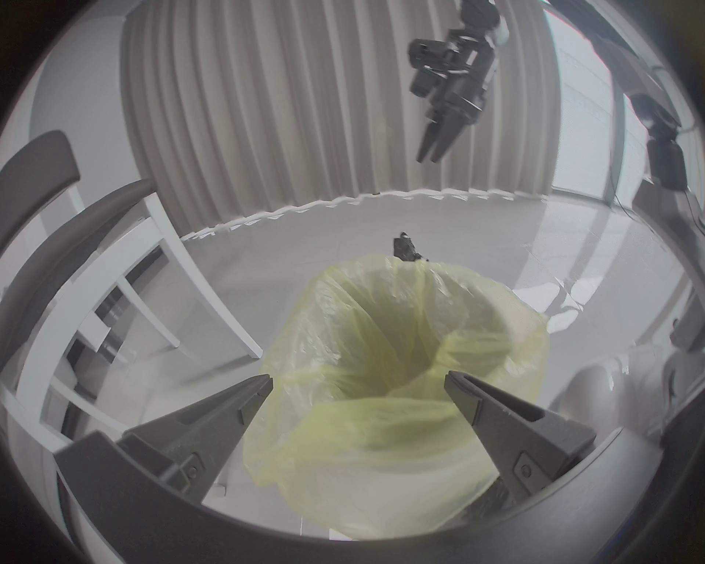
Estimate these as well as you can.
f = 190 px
i need the depth for pixel x=421, y=207 -> Approximately 40.0 inches.
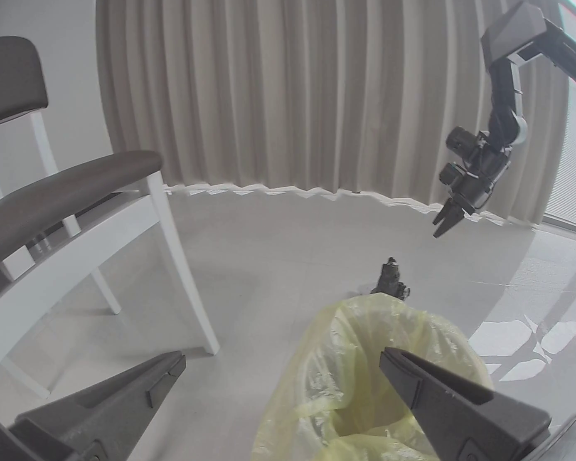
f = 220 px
i need the depth for pixel x=109, y=144 -> Approximately 54.0 inches.
